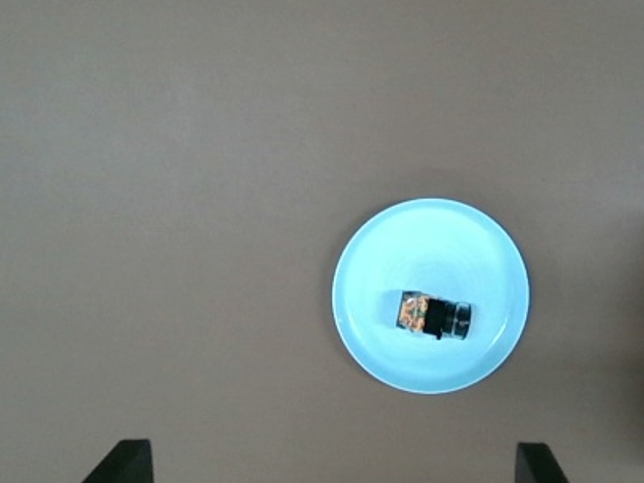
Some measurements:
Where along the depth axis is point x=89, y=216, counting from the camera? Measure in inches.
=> It's about 24.1 inches away.
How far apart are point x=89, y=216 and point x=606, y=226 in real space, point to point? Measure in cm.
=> Approximately 50.1 centimetres.
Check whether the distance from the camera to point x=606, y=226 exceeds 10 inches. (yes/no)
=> Yes
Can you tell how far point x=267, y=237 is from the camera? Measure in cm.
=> Around 60.3 centimetres.
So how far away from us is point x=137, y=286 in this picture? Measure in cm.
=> 61.4 centimetres from the camera.
